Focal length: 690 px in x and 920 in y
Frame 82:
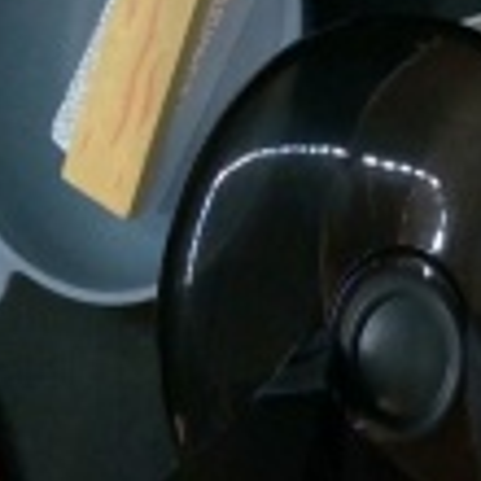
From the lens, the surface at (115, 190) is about 9.2 in away.
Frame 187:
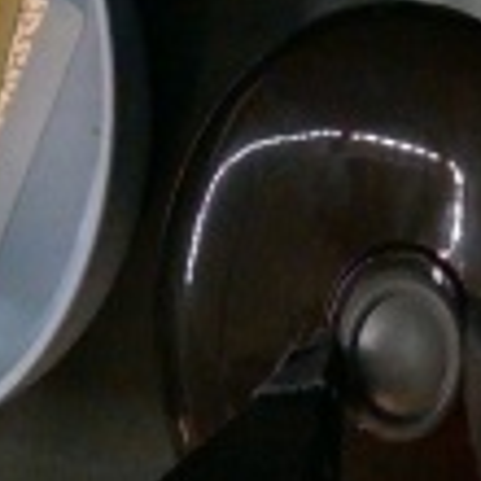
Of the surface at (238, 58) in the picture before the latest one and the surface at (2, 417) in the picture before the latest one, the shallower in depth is the surface at (238, 58) in the picture before the latest one.
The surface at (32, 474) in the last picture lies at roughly 9.1 in from the camera.
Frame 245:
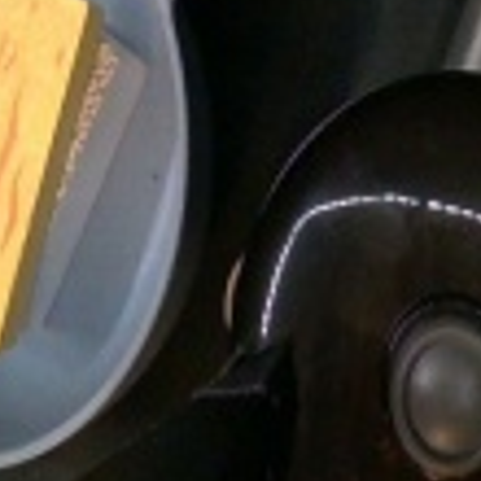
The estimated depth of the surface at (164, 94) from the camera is 8.6 in.
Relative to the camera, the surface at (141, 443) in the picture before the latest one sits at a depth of 8.6 in.
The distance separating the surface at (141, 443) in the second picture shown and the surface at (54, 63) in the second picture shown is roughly 3.5 in.
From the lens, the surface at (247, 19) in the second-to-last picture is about 8.1 in away.
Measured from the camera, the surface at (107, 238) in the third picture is 8.7 in away.
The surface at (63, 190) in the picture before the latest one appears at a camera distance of 8.4 in.
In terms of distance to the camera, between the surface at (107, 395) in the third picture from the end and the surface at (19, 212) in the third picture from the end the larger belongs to the surface at (107, 395) in the third picture from the end.
